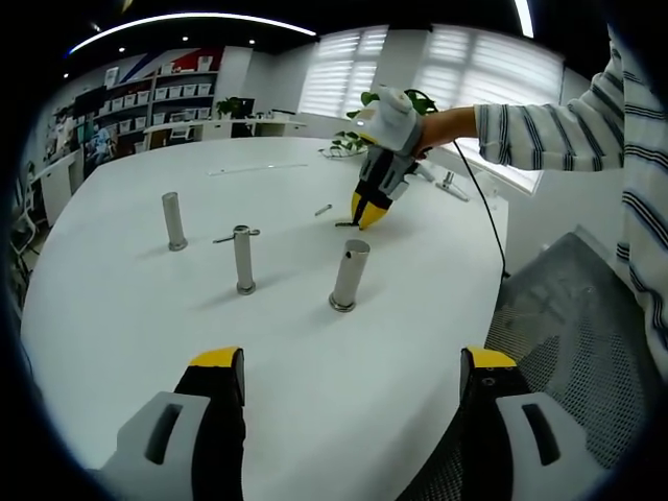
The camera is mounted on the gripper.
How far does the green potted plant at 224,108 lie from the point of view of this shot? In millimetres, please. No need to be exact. 2257 millimeters
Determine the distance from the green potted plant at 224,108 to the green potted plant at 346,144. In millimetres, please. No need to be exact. 2785 millimeters
